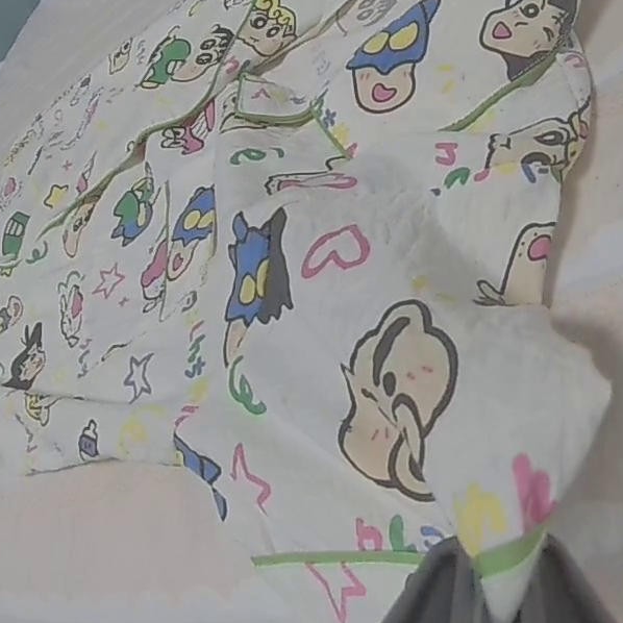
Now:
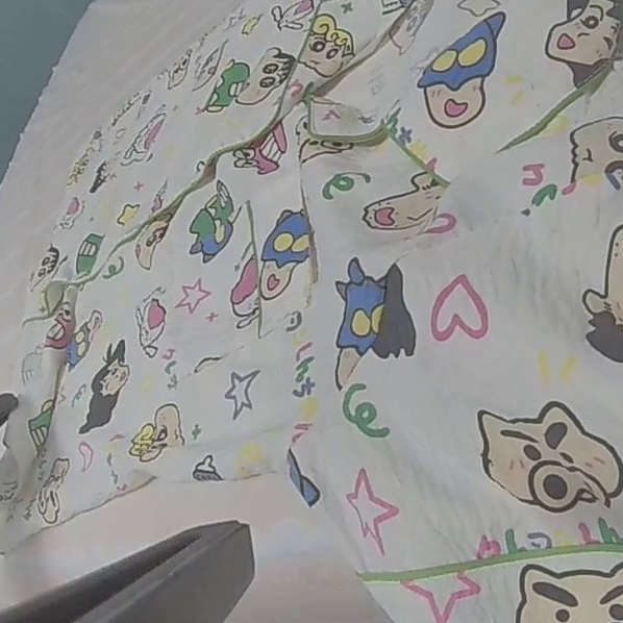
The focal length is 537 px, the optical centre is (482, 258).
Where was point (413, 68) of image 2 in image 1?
[348, 50]
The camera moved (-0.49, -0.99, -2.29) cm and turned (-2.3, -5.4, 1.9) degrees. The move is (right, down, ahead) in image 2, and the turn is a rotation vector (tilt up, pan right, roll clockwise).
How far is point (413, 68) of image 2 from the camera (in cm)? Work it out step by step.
Same point in image 1: (348, 50)
Lens distortion: too large to triangulate
Depth by eye ~ 28.2 cm
